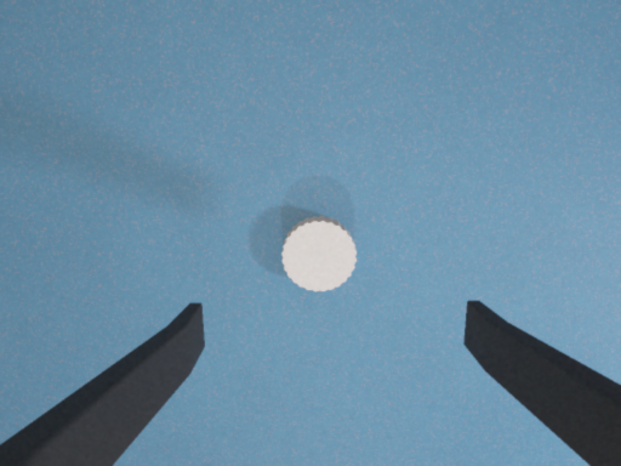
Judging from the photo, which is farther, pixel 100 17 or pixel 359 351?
pixel 359 351

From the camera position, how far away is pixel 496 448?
27.0cm

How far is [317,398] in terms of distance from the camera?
0.850 feet

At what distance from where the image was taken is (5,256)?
23.2 centimetres

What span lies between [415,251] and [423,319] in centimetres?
4.4

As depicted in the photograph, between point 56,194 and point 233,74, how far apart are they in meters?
0.12

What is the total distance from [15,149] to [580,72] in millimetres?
300

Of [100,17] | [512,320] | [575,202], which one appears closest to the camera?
[100,17]

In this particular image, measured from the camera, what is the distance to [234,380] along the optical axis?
25.5cm

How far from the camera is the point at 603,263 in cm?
23.4

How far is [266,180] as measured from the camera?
0.723 feet

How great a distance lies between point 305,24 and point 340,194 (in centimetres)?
8.8

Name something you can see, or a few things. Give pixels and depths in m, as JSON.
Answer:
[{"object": "cap", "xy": [319, 254], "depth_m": 0.220}]

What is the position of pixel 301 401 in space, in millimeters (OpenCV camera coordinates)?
(-6, 109, 259)

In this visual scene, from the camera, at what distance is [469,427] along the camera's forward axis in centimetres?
26.5

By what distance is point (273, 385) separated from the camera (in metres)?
0.26

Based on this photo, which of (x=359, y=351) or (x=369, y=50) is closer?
(x=369, y=50)

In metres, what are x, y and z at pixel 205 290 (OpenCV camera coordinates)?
(-0.063, 0.034, 0.238)
